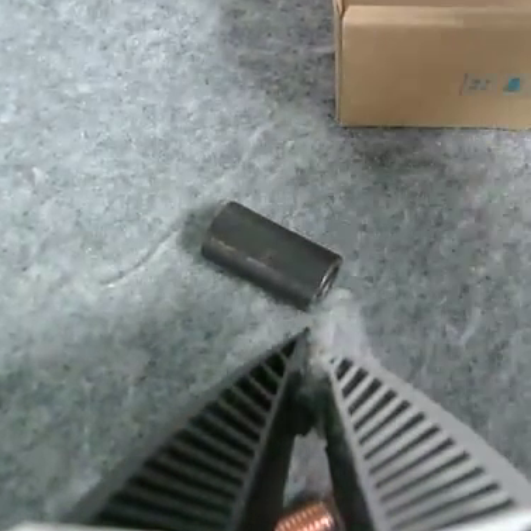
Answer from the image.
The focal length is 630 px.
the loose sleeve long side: 4 cm
